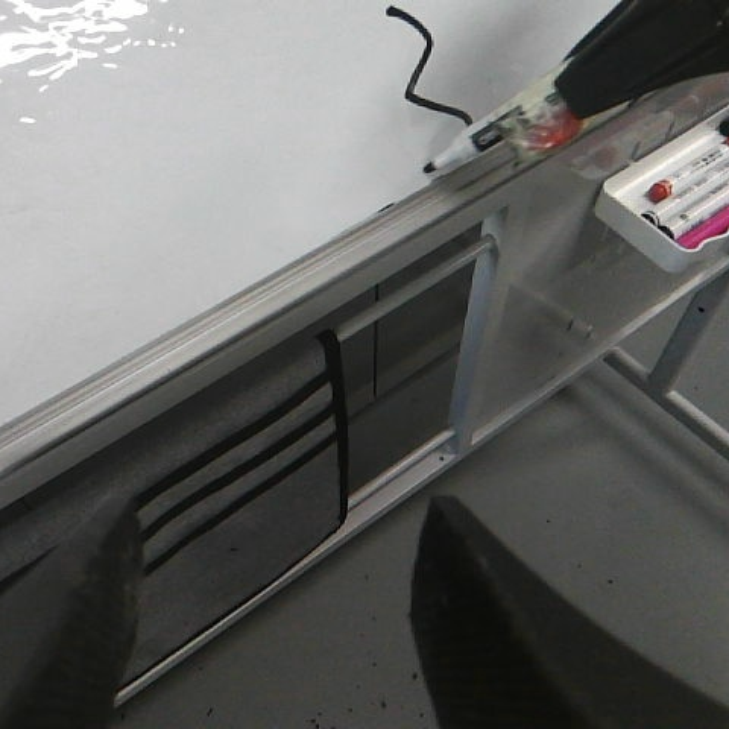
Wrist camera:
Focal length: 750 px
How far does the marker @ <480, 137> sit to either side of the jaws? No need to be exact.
right 10 cm
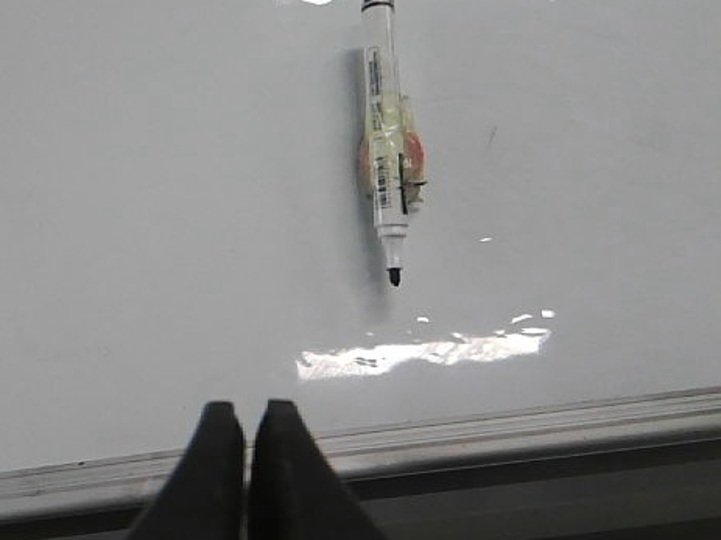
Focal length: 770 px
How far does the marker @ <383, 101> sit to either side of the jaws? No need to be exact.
right 6 cm
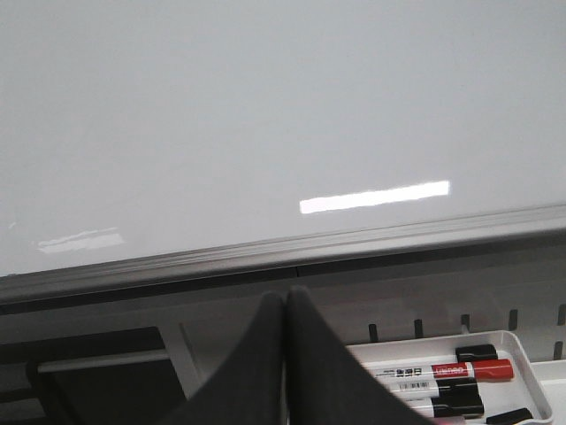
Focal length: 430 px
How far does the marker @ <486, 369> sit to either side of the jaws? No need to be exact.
right 17 cm
